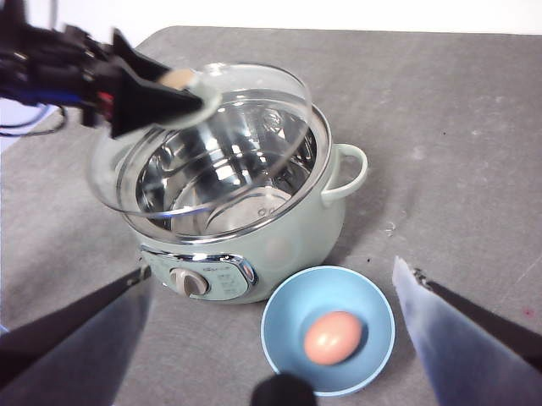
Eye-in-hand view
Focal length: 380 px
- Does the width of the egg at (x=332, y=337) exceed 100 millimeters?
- Nope.
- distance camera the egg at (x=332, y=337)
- 354 millimeters.
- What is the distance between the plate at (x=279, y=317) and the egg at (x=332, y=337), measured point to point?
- 56 millimeters.
